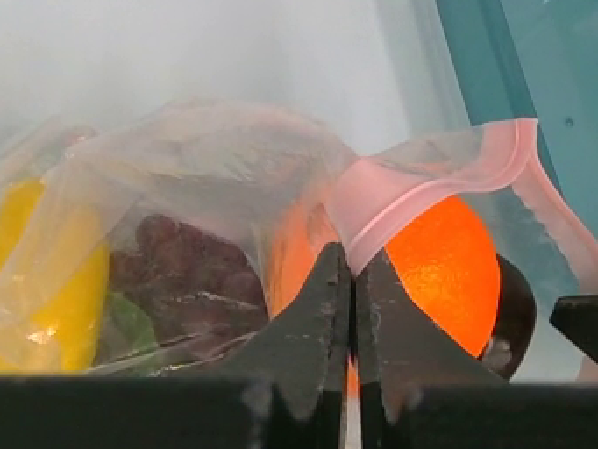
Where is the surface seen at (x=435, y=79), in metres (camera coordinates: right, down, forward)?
(0.098, -0.105, 0.482)

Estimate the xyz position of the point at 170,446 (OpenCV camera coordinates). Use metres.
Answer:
(-0.006, 0.010, 0.034)

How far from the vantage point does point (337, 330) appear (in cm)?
10.1

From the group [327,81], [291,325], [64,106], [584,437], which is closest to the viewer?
[584,437]

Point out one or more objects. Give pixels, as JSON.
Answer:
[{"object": "orange", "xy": [435, 270]}]

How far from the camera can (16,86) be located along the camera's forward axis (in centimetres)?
37.3

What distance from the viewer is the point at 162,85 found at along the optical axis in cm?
40.3

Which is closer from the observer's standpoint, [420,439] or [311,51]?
[420,439]

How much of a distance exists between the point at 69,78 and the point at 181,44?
0.069 metres

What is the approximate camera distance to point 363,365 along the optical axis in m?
0.089

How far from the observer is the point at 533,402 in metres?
0.034

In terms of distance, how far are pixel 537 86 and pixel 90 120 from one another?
1.090 ft

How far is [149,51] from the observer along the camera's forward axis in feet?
1.328

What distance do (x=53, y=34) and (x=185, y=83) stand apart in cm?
7.5

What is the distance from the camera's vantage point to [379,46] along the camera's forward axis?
46.9 centimetres

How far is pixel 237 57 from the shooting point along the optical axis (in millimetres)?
426

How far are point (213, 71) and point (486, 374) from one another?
1.189 ft
